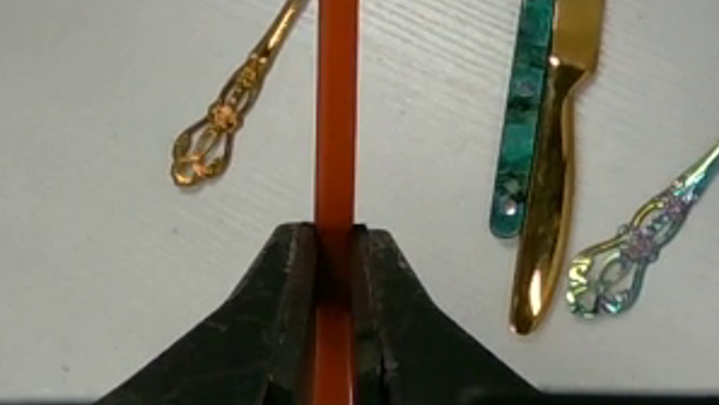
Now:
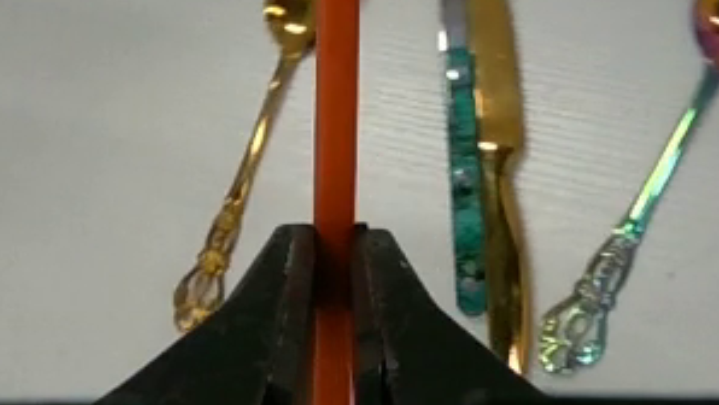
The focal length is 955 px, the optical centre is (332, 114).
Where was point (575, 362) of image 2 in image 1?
[603, 309]
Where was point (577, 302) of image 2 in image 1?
[618, 247]
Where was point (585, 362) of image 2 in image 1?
[612, 311]
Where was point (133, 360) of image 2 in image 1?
[118, 204]
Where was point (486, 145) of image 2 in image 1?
[555, 61]
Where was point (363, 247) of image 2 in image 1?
on the gripper
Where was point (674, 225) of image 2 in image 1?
out of view
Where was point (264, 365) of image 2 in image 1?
on the gripper
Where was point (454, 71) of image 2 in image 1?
out of view
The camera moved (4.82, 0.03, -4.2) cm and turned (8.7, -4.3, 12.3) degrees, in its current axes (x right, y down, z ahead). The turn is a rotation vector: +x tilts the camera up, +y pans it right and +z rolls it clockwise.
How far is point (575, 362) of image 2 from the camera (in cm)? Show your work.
Same point in image 1: (603, 309)
Lens distortion: small
Without the rotation = (603, 309) rotated by (-8.7, 4.3, -12.3) degrees = (749, 397)
Disparity in x = 749 - 575 = 174 px
Pixels from centre = 749 - 332 = 417 px
Depth = (focal length × move right - pixels from centre × move ahead) / disparity = (955 × 4.82 - 417 × (-4.2)) / 174 = (4603.1 - (-1751.4)) / 174 = 6354.5 / 174 = 36.5 cm
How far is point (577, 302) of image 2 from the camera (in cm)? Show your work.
Same point in image 1: (618, 247)
Lens distortion: small
Without the rotation = (618, 247) rotated by (-8.7, 4.3, -12.3) degrees = (747, 327)
Disparity in x = 747 - 577 = 170 px
Pixels from centre = 747 - 332 = 415 px
Depth = (focal length × move right - pixels from centre × move ahead) / disparity = (955 × 4.82 - 415 × (-4.2)) / 170 = (4603.1 - (-1743)) / 170 = 6346.1 / 170 = 37.3 cm
